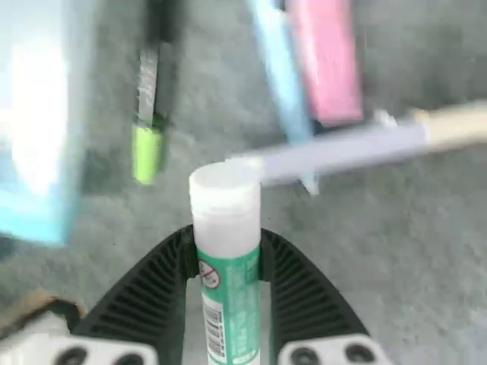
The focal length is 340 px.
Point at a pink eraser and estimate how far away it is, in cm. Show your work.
Pixel: (322, 22)
Opposite edges: (300, 64), (355, 57)
Size in the image = √((355 - 300)² + (64 - 57)²) = 55 px
Real size ≈ 2.1 cm
Distance from the camera = focal length × real size / size in the image = 340 × 2.1 / 55 = 13.0 cm
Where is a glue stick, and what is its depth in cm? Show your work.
Pixel: (224, 188)
Opposite edges: (198, 263), (257, 263)
Size in the image = 257 - 198 = 59 px
Real size ≈ 2.0 cm
Distance from the camera = focal length × real size / size in the image = 340 × 2.0 / 59 = 11.5 cm
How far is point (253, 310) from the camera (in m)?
0.125
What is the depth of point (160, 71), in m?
0.146
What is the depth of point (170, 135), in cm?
15.7
